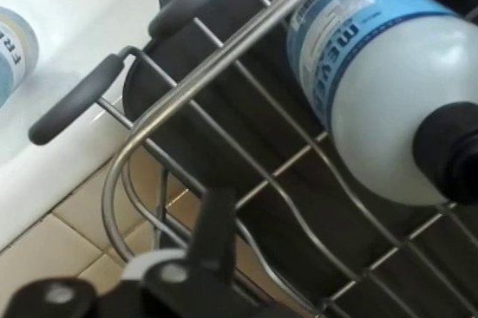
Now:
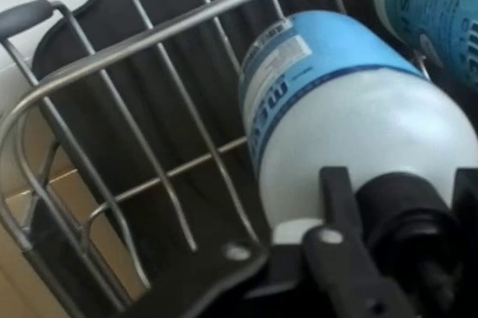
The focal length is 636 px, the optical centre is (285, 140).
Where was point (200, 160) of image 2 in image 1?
[301, 154]
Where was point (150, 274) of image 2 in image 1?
[279, 268]
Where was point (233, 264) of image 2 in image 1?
on the gripper
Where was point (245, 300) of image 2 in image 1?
on the gripper
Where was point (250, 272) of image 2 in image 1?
on the gripper
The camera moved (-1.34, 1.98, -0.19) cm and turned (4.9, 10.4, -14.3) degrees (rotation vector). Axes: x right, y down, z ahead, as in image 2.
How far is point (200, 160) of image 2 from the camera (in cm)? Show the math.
Same point in image 1: (301, 154)
Lens distortion: small
With the camera's turn undone = (301, 154) rotated by (-4.9, -10.4, 14.3) degrees = (175, 198)
Parallax in y = 198 − 160 = 38 px
Pixels from centre = 198 − 140 = 58 px
Depth = (focal length × move down − pixels from centre × move ahead) ÷ parallax = (636 × 1.98 − 58 × (-0.19)) ÷ 38 = (1259.28 − (-11.02)) ÷ 38 = 1270.3 ÷ 38 = 33.4 cm
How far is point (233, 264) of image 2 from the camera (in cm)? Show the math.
Same point in image 1: it moves with the camera, so can't triangulate
Depth ≈ 11.6 cm
